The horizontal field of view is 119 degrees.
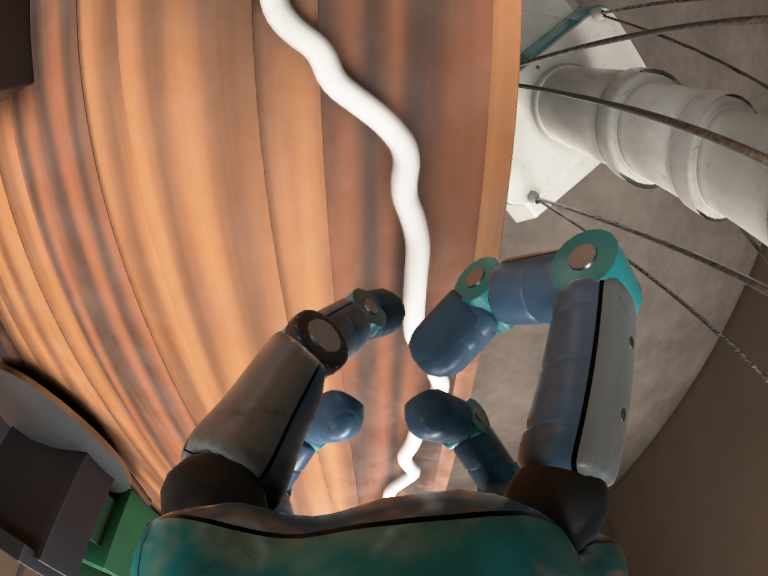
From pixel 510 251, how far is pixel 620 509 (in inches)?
90.08

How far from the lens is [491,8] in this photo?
142 mm

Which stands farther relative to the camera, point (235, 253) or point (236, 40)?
point (235, 253)

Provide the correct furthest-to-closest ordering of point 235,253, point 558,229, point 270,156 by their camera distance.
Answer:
point 558,229, point 235,253, point 270,156

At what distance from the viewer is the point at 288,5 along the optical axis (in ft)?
0.43

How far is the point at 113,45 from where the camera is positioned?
141mm

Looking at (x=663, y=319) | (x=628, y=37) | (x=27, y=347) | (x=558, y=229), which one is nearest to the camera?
(x=628, y=37)

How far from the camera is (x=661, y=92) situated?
0.30 metres

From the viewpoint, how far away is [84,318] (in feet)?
0.80

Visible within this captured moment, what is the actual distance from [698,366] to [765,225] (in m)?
1.84

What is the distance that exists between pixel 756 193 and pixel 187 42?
422 mm

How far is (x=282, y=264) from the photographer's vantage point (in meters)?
0.22

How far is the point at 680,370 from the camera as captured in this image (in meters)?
1.41

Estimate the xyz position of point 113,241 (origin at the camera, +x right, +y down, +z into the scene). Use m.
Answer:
(-0.188, -0.032, 0.208)

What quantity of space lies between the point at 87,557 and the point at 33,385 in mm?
271

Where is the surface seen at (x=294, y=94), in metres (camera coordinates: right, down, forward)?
(-0.046, -0.099, 0.169)

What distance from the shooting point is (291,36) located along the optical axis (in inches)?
5.45

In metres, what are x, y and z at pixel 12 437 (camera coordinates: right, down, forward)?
(-0.518, 0.208, 0.297)

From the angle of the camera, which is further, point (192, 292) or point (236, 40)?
point (192, 292)

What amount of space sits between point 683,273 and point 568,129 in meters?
1.06

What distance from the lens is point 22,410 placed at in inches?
10.96

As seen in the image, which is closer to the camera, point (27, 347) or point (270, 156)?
point (270, 156)
